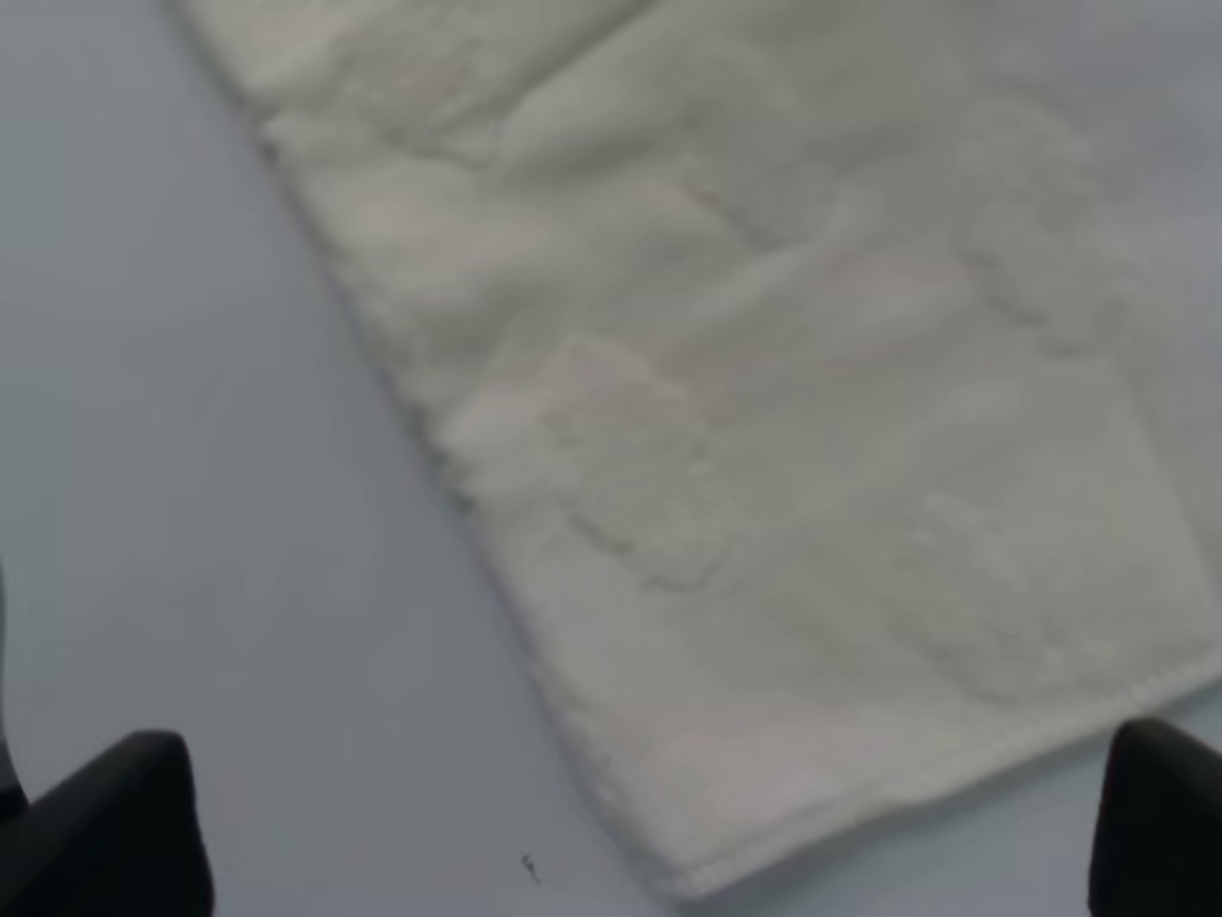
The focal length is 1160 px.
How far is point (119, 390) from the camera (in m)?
0.246
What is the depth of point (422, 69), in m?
0.222
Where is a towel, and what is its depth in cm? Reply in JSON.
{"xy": [749, 304], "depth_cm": 21.9}
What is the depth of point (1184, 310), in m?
0.204
